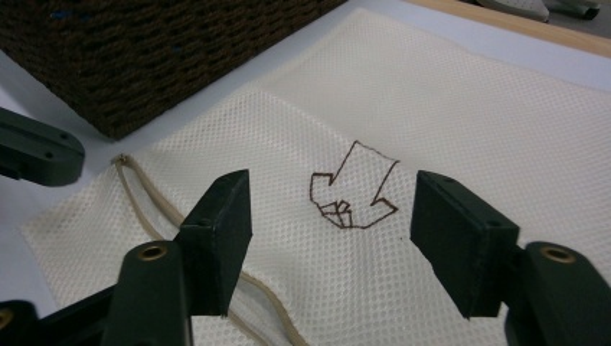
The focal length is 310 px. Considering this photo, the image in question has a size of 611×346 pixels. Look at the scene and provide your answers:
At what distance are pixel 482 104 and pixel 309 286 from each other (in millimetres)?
206

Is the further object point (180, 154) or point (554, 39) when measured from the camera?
point (554, 39)

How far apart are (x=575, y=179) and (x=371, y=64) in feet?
0.601

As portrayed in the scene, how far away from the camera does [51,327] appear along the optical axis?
61 millimetres

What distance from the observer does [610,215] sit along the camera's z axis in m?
0.189

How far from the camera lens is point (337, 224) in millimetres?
190

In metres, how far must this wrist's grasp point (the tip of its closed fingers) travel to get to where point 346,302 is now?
0.078

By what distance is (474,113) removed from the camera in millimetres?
251

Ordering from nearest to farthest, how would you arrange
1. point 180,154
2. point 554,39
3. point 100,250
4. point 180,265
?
point 180,265, point 100,250, point 180,154, point 554,39

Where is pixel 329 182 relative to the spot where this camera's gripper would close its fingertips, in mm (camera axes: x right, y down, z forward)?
(7, 0, 97)

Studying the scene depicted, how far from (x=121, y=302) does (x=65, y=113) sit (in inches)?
11.09

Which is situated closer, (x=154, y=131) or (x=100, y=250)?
(x=100, y=250)

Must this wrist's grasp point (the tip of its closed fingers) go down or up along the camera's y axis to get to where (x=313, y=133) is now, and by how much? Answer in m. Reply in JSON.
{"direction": "up", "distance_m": 0.036}

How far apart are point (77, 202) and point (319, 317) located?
6.79 inches

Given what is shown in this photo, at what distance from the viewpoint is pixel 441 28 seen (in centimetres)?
34.4

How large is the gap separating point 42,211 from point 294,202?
0.163 metres

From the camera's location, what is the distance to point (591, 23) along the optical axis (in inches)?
54.89

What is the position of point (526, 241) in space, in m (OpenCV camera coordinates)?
(0.128, 0.040, 0.179)

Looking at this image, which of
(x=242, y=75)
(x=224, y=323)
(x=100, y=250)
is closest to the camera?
(x=224, y=323)

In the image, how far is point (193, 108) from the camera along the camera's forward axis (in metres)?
0.266

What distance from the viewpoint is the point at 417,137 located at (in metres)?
0.235

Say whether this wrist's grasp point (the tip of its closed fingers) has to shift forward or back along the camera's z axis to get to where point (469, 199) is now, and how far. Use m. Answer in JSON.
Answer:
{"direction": "back", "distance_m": 0.030}

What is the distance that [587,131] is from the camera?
9.12 inches

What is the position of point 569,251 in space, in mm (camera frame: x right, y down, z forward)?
(57, 17, 67)

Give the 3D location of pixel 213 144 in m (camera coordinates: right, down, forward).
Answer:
(-0.069, -0.021, 0.237)

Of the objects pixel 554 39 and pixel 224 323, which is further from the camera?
pixel 554 39

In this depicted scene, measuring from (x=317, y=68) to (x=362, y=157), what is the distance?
0.124 metres
